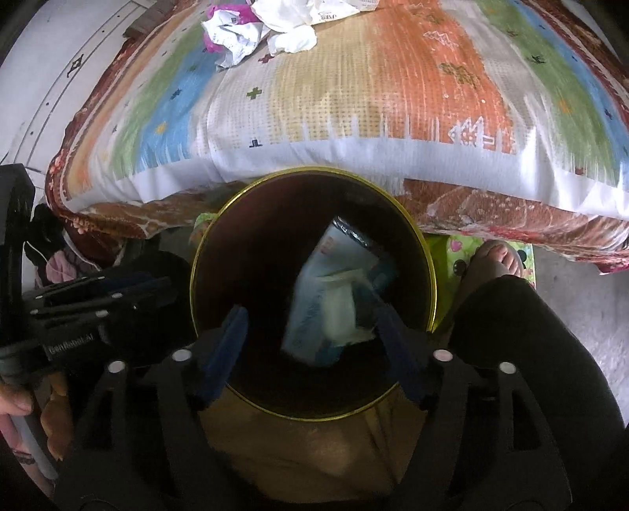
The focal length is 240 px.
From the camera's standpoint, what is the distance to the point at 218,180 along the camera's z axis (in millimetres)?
255

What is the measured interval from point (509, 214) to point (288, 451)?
36.5 cm

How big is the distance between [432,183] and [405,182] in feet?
0.085

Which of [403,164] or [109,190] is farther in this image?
[109,190]

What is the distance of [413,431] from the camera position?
21.3 cm

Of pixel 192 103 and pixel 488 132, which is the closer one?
pixel 488 132

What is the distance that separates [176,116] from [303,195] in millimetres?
192

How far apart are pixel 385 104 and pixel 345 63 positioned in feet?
0.205

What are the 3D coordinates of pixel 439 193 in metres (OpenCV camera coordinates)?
(0.122, -0.053, 0.206)

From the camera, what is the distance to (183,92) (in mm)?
242

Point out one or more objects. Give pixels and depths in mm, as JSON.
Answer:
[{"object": "bin", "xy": [430, 275], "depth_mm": 178}]

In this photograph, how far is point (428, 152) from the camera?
0.175 m

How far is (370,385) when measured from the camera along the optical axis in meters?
0.199

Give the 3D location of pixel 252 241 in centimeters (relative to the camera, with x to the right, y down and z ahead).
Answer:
(-7.9, -1.0, 31.5)

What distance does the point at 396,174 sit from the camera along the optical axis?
0.672 ft

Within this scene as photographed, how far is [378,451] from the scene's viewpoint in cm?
21.5

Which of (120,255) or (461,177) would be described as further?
(120,255)

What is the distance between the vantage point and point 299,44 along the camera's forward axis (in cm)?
18.7
